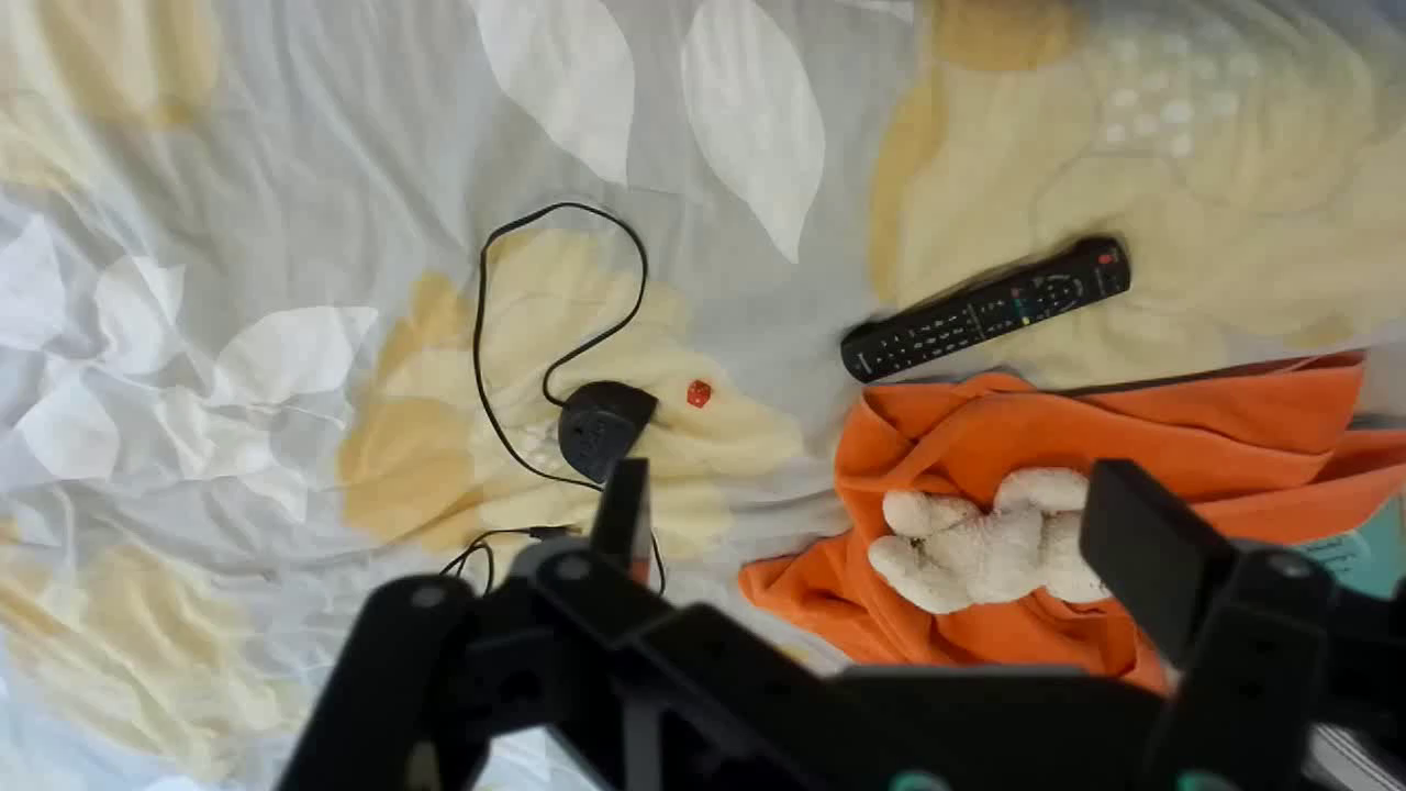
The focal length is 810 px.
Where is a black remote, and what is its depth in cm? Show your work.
Position in the image: (1077, 278)
Opposite edges: (976, 286), (996, 337)
Span in the image = √((996 − 976)² + (337 − 286)²) = 55 px
True span ≈ 4.3 cm
Distance from the camera = focal length × true span ÷ span in the image = 810 × 4.3 ÷ 55 = 63.3 cm
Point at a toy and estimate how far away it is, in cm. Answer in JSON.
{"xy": [959, 558], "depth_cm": 65.1}
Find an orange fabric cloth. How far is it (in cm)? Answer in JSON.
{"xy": [1242, 441], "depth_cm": 60.9}
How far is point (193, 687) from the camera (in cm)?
94.5
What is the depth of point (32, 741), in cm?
101.5
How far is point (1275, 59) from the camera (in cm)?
50.3
